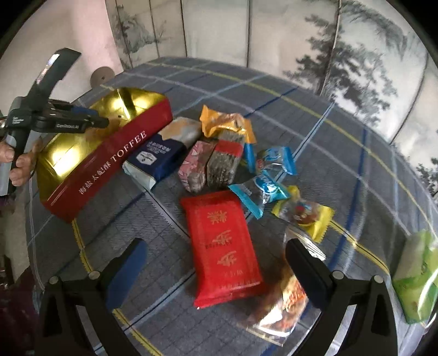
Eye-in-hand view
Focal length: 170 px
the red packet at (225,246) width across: 0.06 metres.
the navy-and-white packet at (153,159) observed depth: 0.20 metres.
